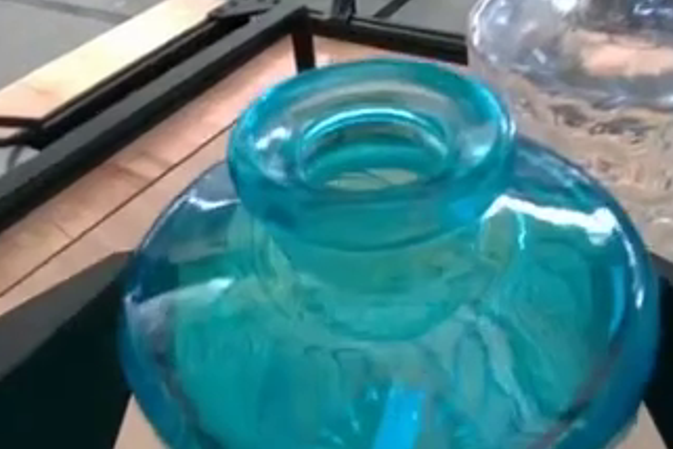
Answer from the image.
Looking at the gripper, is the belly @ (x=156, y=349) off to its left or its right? left
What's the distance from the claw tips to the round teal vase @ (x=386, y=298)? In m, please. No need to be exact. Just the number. 0.03
